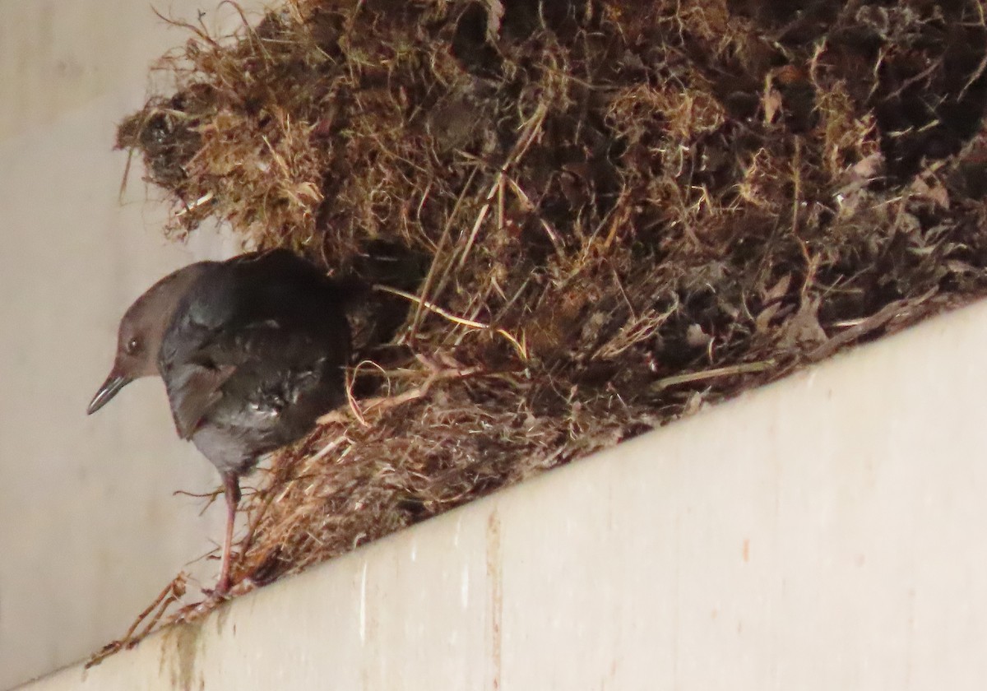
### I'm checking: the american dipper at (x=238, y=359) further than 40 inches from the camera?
No

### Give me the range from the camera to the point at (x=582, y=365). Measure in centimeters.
49.7

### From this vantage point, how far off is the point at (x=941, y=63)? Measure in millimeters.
459

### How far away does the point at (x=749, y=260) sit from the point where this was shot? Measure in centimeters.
47.6

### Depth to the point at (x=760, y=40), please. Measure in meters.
0.481

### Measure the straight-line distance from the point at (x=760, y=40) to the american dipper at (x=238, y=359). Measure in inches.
8.1

